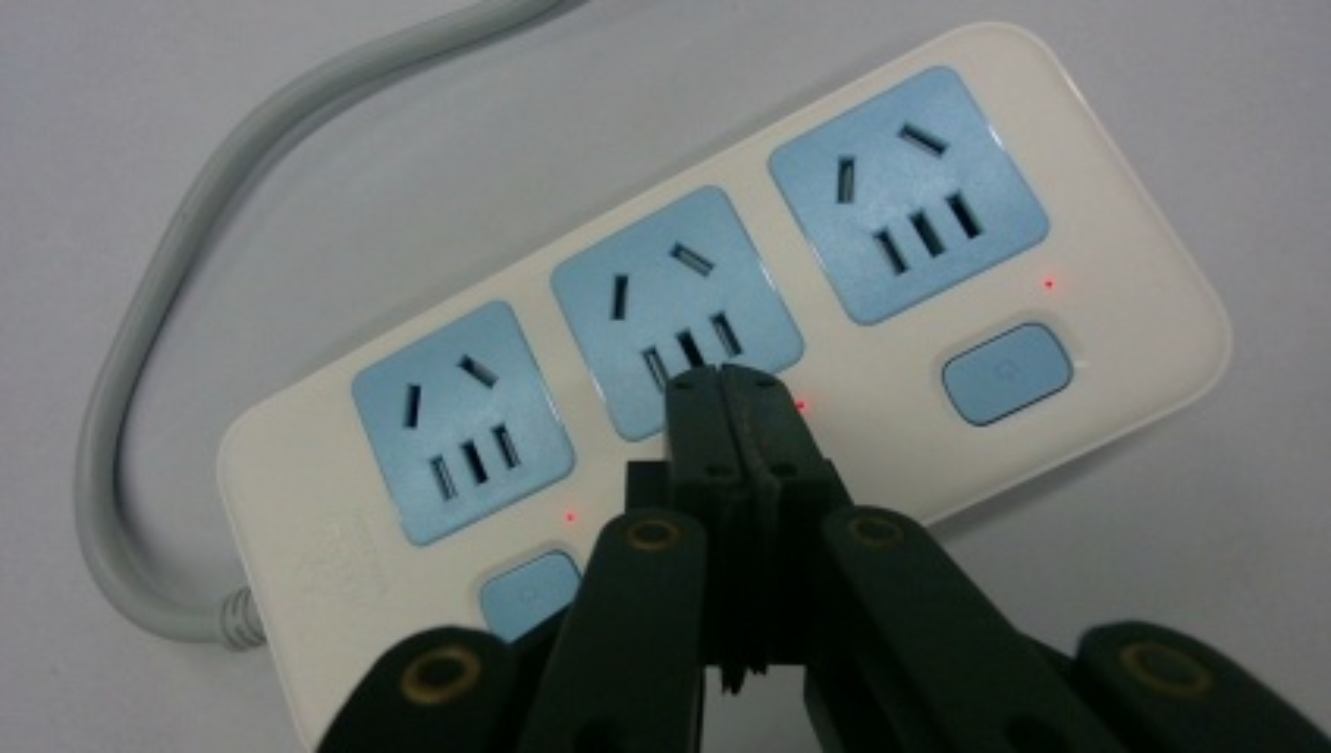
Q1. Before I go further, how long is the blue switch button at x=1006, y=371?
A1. 0.7 inches

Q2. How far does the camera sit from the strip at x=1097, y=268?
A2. 4.1 inches

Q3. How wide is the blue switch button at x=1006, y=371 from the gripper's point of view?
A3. 0.4 inches

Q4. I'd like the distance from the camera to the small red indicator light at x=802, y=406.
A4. 4.3 inches

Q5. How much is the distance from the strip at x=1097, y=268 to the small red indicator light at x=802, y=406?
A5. 2.0 inches

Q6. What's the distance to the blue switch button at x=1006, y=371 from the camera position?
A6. 4.1 inches

